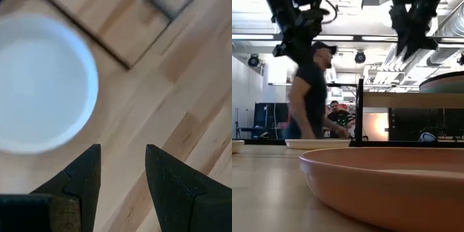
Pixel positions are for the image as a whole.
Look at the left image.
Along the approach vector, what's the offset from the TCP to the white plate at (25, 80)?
Estimated 20.0 cm.
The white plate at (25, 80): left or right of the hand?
Hmm, left.
